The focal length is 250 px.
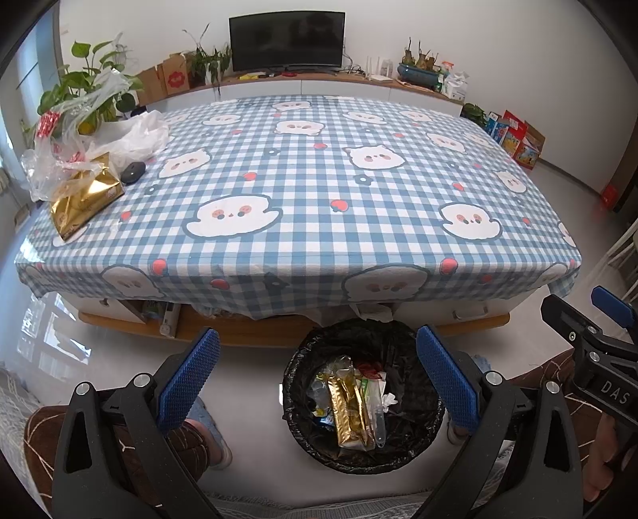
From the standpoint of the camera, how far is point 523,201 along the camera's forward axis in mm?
366

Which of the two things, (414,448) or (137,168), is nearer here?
(414,448)

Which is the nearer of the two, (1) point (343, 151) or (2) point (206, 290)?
(2) point (206, 290)

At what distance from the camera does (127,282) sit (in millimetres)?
263

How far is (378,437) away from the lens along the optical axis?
1.259 feet

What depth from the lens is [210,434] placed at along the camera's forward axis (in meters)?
0.444

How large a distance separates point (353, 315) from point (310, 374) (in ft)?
0.496

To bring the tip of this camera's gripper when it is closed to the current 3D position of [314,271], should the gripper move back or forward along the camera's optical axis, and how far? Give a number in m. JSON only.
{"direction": "forward", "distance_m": 0.127}

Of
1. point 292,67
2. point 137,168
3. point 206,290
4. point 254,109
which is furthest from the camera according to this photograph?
point 292,67

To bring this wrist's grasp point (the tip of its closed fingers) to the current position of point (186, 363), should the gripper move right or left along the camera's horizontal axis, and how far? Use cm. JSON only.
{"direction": "left", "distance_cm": 4.9}

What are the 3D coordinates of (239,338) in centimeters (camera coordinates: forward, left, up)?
(50.1, 16.8, -16.7)

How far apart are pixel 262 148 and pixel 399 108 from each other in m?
0.457

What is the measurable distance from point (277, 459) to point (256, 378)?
23.4cm

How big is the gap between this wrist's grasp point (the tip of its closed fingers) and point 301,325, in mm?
403

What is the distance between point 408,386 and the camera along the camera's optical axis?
0.450 metres

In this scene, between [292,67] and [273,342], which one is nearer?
[273,342]

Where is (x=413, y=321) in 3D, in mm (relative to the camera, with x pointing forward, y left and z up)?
(479, -203, -124)

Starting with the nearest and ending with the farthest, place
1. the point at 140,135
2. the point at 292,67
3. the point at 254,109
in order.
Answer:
the point at 140,135 < the point at 254,109 < the point at 292,67

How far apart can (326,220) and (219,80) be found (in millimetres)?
1578

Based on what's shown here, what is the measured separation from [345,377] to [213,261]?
352 millimetres

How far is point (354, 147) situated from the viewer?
406 millimetres

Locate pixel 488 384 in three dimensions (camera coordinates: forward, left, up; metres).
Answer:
(0.060, -0.058, -0.041)

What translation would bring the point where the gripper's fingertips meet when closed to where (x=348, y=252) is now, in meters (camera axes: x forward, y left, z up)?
(0.133, -0.034, 0.045)

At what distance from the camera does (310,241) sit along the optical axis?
0.272 m

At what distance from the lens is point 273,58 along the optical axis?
117.4cm

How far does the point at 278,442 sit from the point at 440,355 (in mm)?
601

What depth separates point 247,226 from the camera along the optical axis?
0.283m
